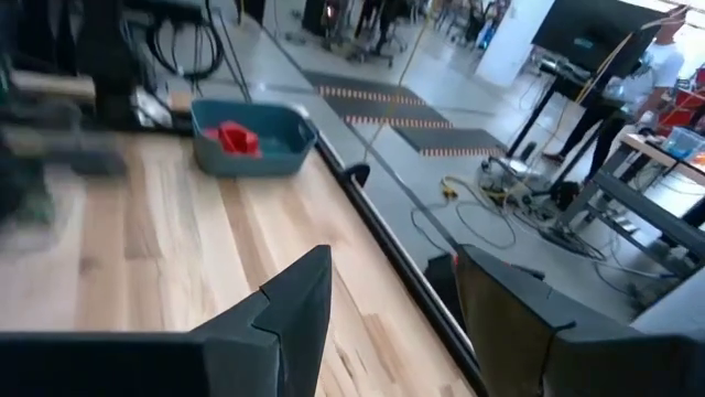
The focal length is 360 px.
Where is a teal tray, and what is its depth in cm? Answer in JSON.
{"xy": [288, 132], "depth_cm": 73.9}
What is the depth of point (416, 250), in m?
2.150
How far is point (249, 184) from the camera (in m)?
0.612
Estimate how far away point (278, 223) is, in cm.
56.2
